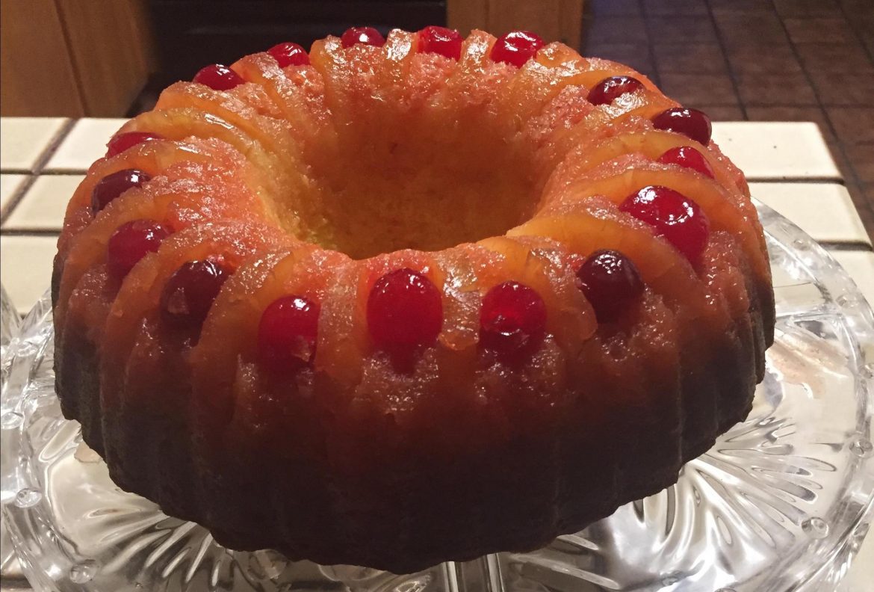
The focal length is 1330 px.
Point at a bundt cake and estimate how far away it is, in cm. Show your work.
Location: (409, 294)
Edge pixels: (57, 321), (766, 273)
Size in the image = sqrt((766 - 57)^2 + (321 - 273)^2) = 711 px
Actual size ≈ 23.1 cm
Depth = focal length * actual size / size in the image = 1330 * 23.1 / 711 = 43.2 cm
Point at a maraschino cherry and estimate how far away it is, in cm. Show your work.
Location: (404, 312)
Edge pixels: (400, 360), (407, 267)
Size in the image = sqrt((407 - 400)^2 + (360 - 267)^2) = 93 px
Actual size ≈ 2.9 cm
Depth = focal length * actual size / size in the image = 1330 * 2.9 / 93 = 41.5 cm
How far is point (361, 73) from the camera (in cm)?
53.2
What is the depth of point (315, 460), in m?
0.413
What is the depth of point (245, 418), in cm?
41.2
